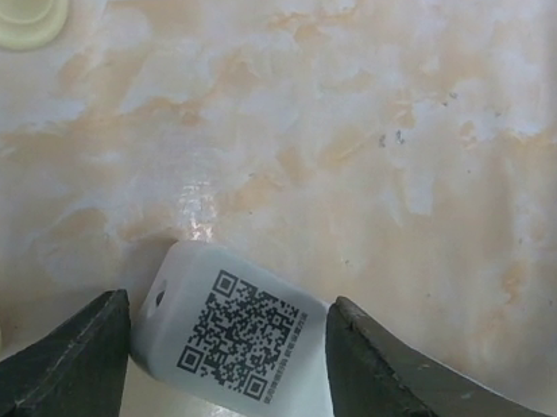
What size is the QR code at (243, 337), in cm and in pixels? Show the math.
Physical size ≈ 2.6 cm
Endpoints: (221, 385), (265, 291)
Size in pixels = √((265 − 221)² + (385 − 291)²) = 104 px
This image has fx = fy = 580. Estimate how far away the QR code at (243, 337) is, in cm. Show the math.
Distance = focal length × physical size / size in pixels = 580 × 2.6 / 104 = 14.5 cm
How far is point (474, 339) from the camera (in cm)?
20.7
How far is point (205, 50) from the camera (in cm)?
16.1
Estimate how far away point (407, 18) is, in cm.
19.0
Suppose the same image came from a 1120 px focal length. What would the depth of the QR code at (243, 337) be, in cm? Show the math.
Distance = focal length × physical size / size in pixels = 1120 × 2.6 / 104 = 28.0 cm
